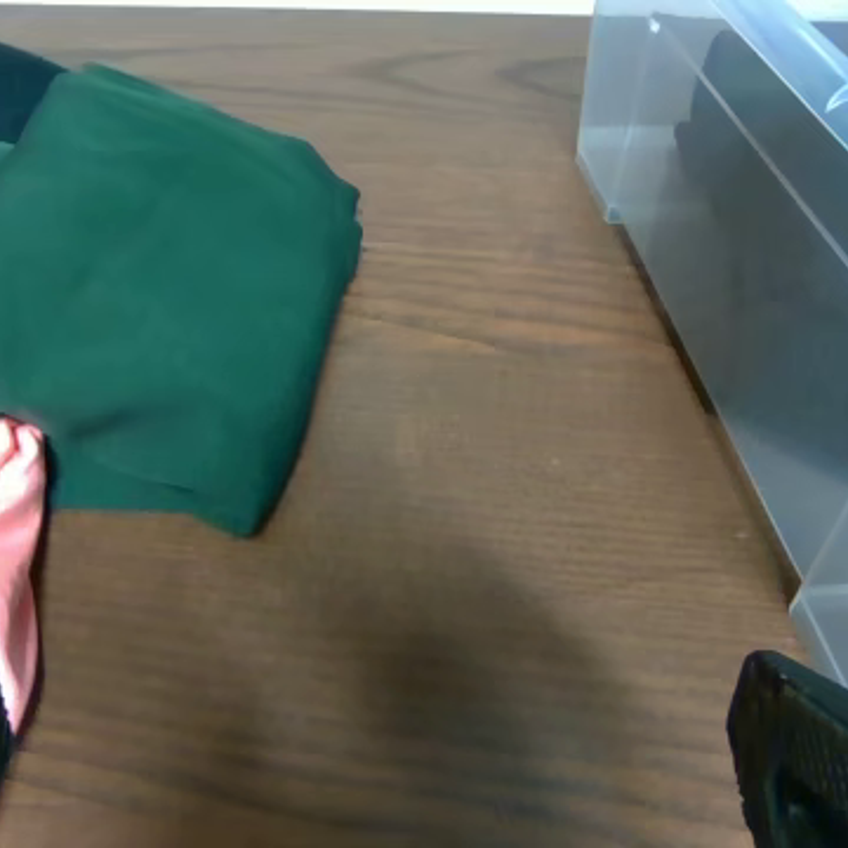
- In this wrist photo, which way must the dark green cloth at x=116, y=307 be shifted sideways to sit at the horizontal centre?
- right
- Does pushing the gripper 20 cm ahead make its fingertips undershoot the dark green cloth at x=116, y=307? Reply YES or NO.
- NO
